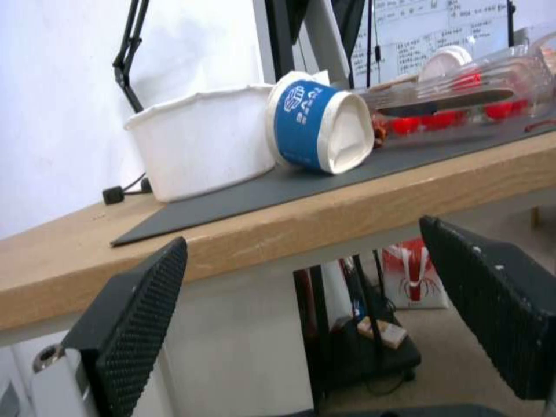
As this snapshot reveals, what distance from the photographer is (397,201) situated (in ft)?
0.621

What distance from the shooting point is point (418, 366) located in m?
1.104

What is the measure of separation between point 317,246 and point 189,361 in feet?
2.854

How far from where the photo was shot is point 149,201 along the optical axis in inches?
17.20

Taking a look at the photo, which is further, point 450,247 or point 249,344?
point 249,344

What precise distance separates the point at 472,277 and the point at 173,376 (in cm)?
101.3

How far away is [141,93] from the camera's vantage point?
0.779 m

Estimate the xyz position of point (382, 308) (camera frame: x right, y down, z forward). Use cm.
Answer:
(49.0, 33.5, 133.3)

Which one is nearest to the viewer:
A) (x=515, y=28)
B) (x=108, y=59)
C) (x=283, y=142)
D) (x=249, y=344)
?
(x=283, y=142)

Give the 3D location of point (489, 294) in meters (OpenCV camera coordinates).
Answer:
(0.061, 0.018, 0.082)

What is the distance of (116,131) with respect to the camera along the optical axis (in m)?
0.798

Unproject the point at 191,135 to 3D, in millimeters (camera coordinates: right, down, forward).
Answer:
(-103, -70, 334)

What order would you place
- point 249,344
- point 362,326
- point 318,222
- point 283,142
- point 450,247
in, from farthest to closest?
point 362,326 → point 249,344 → point 283,142 → point 318,222 → point 450,247

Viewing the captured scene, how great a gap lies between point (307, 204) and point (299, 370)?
0.856m

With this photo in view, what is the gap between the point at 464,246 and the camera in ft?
0.304

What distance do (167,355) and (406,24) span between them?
2659mm

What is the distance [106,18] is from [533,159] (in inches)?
36.46

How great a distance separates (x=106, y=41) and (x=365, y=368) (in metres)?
1.150

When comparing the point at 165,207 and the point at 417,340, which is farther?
the point at 417,340

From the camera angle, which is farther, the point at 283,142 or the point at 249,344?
the point at 249,344

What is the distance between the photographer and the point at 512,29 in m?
2.492

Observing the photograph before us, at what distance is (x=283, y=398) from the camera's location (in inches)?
38.22

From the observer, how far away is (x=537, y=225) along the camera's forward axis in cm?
186.5
